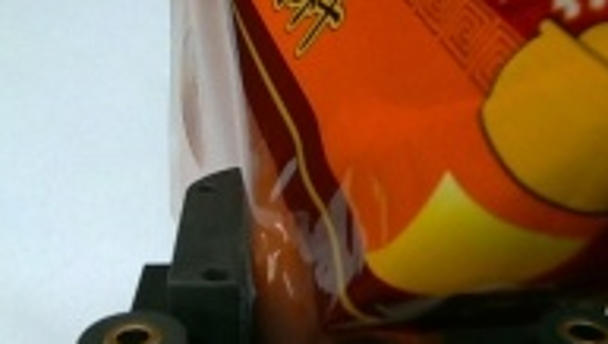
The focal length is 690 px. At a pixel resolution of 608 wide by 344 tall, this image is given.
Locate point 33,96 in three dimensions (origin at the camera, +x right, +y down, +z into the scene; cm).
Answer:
(-18.4, -5.1, 45.3)

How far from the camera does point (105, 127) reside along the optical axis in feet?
1.405

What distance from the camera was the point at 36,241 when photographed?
14.03 inches

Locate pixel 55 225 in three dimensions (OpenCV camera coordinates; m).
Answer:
(-0.136, 0.029, 0.365)

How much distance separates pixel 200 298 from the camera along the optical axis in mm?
74

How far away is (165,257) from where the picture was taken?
0.349 m

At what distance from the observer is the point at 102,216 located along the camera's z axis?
0.371m

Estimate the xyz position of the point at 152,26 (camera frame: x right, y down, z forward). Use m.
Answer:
(-0.116, -0.111, 0.518)

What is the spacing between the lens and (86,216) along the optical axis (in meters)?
0.371

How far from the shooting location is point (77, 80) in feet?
1.527

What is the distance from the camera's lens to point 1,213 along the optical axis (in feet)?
1.221

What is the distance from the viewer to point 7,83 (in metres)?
0.464
